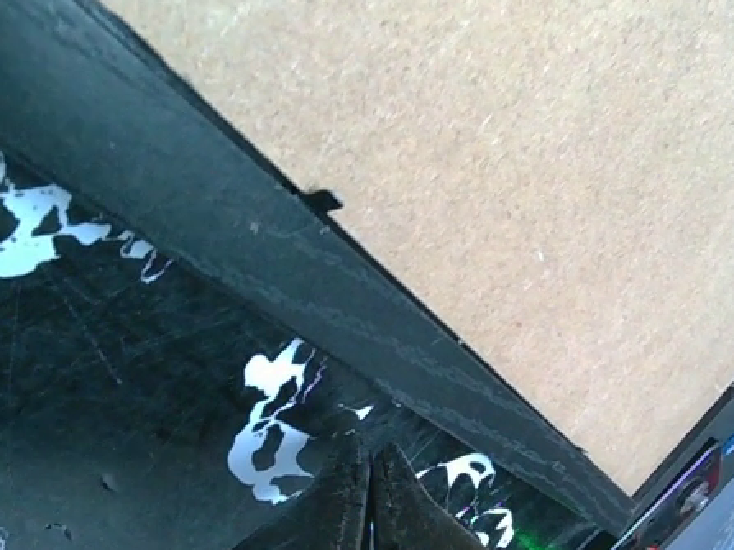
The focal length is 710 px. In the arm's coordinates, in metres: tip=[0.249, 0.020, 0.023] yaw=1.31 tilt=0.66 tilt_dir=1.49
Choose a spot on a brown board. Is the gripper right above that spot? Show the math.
Brown board: at (613, 143)
Going straight down, the gripper lands at: (352, 431)
Offset right in the image ≈ 0.055 m
Offset up in the image ≈ 0.054 m
Image right, in the arm's axes = (cos(yaw), sin(yaw)) = (cos(1.31), sin(1.31)) = (0.258, 0.966)
Image up, in the arm's axes = (-sin(yaw), cos(yaw)) = (-0.966, 0.258)
Move = offset right × image right + offset up × image up = 0.055 × (0.258, 0.966) + 0.054 × (-0.966, 0.258) = (-0.038, 0.067) m
New position = tip + move = (0.249, 0.020) + (-0.038, 0.067) = (0.211, 0.087) m
Length of the move = √((-0.038)² + 0.067²) = 0.077 m
Lined up (within 0.02 m)? 0.077 ≥ 0.02, so no
